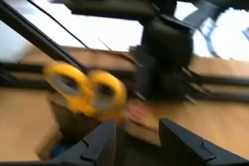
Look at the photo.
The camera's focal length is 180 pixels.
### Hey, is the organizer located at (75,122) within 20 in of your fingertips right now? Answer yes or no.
yes

